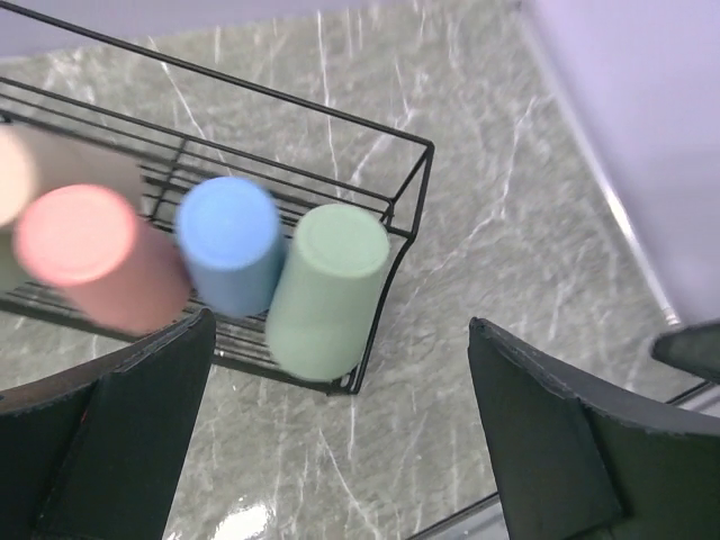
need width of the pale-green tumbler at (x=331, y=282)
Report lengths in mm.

I'd say 68 millimetres.

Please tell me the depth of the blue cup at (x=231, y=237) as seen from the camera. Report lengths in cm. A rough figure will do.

It's roughly 26 centimetres from the lens.

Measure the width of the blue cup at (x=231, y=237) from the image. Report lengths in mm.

My estimate is 61 millimetres.

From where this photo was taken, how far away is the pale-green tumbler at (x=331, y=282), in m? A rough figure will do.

It's about 0.27 metres away.

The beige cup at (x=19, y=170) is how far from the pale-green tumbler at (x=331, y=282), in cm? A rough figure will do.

Roughly 19 centimetres.

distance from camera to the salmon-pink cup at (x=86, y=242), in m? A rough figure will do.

The salmon-pink cup at (x=86, y=242) sits about 0.25 metres away.

